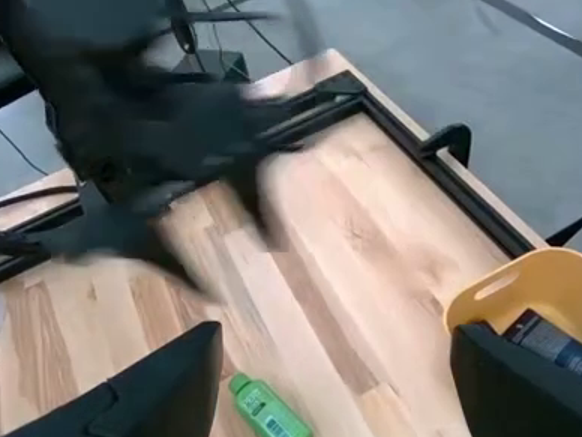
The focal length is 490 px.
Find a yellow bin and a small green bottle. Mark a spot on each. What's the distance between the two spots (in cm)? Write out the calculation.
Yellow bin: pixel (552, 281), depth ≈ 46.5 cm
Small green bottle: pixel (269, 415), depth ≈ 46.0 cm
Difference in the image plane ≈ 29.8 cm
Depth difference = 46.5 − 46.0 = 0.5 cm
Straight-line distance = √(difference in the image plane² + depth difference²) = √(29.8² + 0.5²) = 29.8 cm
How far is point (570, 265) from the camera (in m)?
0.441
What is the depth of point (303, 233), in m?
0.617
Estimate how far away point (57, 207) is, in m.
0.705
